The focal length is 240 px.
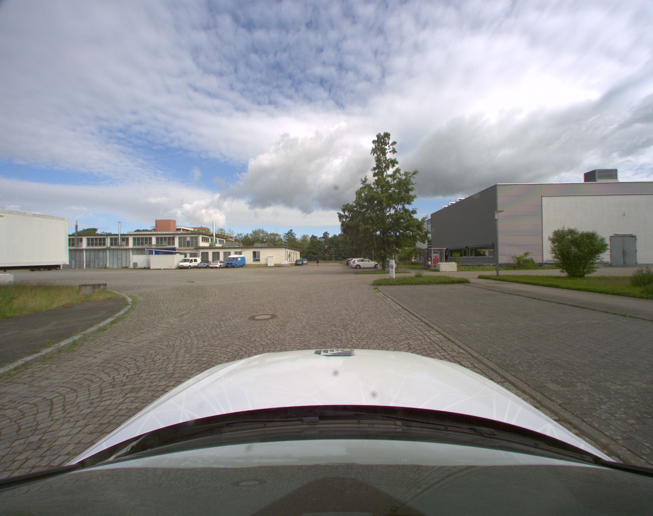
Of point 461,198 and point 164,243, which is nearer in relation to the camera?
point 461,198

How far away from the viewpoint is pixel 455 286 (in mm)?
11605

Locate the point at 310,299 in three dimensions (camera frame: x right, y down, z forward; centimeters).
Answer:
(-78, 160, 920)

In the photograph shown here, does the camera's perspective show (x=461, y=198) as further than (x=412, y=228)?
Yes

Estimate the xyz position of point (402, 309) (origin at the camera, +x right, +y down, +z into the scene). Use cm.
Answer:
(207, 151, 708)

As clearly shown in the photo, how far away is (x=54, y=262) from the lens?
12.4 metres

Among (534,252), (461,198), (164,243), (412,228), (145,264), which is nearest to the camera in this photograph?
(412,228)

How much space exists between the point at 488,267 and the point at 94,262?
7240 cm

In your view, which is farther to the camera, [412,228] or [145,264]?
[145,264]

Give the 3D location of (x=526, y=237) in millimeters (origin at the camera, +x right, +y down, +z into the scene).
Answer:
(19875, -1891, 24901)

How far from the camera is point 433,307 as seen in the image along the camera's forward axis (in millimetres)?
7170

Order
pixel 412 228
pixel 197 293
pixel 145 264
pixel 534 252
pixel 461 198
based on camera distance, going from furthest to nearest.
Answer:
1. pixel 145 264
2. pixel 461 198
3. pixel 534 252
4. pixel 412 228
5. pixel 197 293

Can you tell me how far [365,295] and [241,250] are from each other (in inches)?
1862

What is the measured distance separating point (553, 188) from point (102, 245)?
3047 inches

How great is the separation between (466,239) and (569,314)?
27.8m

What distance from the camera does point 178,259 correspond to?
4653 cm

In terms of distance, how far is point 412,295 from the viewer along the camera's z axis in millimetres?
9500

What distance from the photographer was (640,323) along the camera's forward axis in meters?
4.99

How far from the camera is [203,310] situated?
25.7 feet

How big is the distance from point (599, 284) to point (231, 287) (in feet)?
57.4

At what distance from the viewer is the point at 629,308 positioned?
20.3 ft

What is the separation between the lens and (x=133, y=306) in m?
8.70

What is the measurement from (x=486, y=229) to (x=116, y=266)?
68.9 meters
